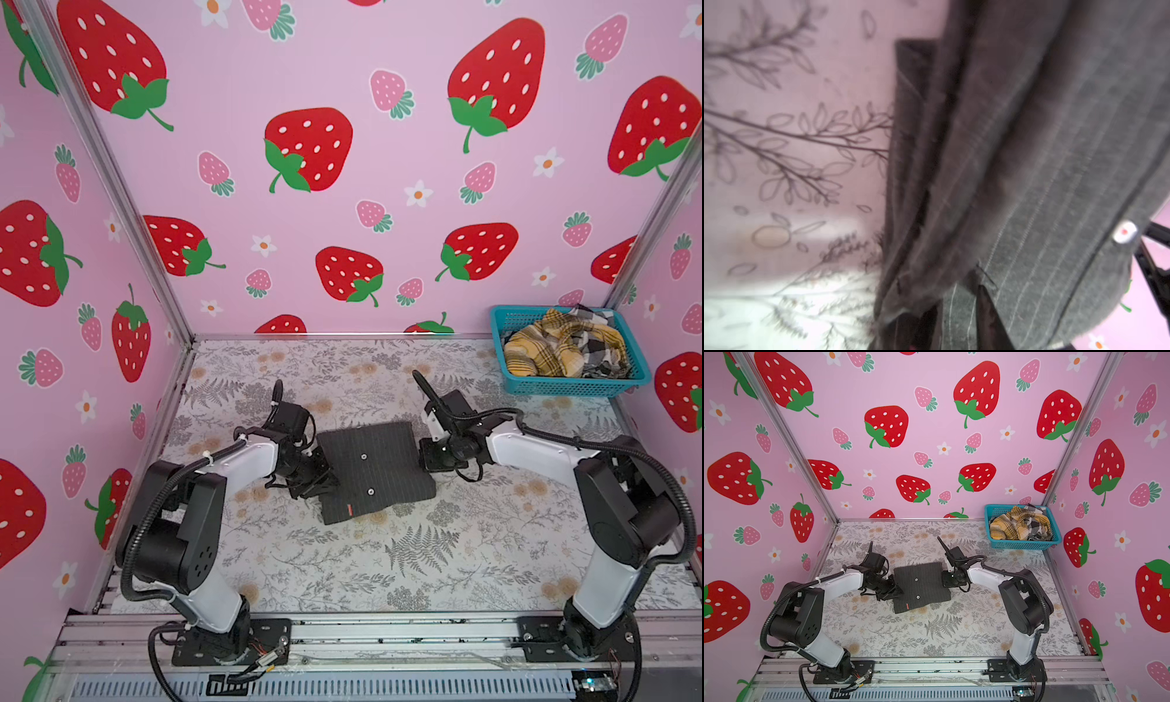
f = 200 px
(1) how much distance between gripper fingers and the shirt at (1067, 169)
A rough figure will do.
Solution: about 3 inches
